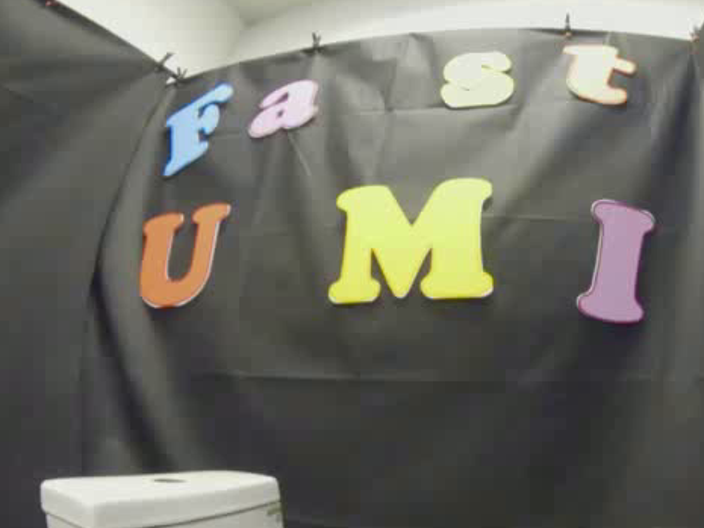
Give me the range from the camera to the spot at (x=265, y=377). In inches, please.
~44.0 inches
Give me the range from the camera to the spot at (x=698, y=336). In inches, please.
~30.4 inches
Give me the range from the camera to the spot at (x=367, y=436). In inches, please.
~39.0 inches
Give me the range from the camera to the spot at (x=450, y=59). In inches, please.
~50.0 inches
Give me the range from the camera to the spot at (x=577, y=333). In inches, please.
~35.5 inches
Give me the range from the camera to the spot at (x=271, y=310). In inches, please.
~45.6 inches
